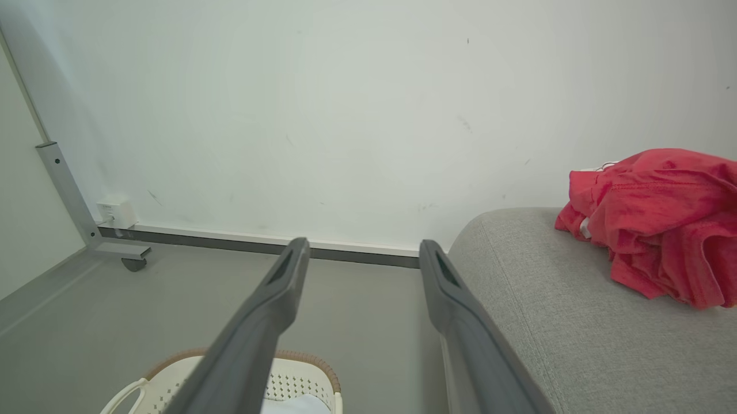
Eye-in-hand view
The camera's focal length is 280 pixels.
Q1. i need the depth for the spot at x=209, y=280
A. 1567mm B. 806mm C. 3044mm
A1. B

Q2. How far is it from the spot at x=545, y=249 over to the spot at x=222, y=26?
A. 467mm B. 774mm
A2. B

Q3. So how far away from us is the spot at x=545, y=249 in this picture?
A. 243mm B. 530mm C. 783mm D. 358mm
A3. D

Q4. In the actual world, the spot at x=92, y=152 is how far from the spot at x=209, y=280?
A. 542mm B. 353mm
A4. A

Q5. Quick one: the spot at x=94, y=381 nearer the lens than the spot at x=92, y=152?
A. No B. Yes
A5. B

